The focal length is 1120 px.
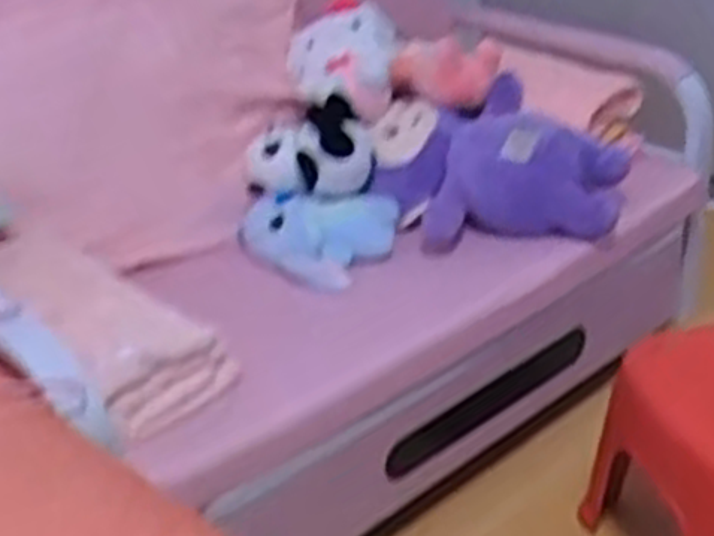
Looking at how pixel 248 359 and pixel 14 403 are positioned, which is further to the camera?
pixel 248 359

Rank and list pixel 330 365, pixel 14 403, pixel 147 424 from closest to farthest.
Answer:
pixel 14 403
pixel 147 424
pixel 330 365

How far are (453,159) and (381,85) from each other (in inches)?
6.25

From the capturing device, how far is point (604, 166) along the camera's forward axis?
175.3cm

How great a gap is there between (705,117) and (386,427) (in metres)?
0.877

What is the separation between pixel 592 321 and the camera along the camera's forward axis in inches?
70.46

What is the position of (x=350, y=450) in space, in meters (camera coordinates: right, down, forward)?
(-0.009, 0.241, 1.475)

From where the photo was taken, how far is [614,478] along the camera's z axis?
63.34 inches

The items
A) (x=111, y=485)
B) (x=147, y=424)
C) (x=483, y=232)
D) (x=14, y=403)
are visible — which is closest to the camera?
(x=111, y=485)

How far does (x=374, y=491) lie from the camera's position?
5.062 ft

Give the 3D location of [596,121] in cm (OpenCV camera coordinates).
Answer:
(38.8, -23.7, 182.0)

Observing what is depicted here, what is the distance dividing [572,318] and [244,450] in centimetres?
60.1

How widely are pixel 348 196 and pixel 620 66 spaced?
0.571 m

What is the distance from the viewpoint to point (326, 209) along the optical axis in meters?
1.726

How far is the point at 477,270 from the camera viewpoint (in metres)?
1.662

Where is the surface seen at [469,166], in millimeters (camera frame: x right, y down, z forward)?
(175, -158, 1747)

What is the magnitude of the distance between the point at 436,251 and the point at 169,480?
0.584m

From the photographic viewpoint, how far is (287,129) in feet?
5.643

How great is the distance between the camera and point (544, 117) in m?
1.763

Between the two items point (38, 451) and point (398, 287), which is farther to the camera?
point (398, 287)

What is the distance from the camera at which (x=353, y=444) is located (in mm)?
1478

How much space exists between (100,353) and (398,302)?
17.97 inches
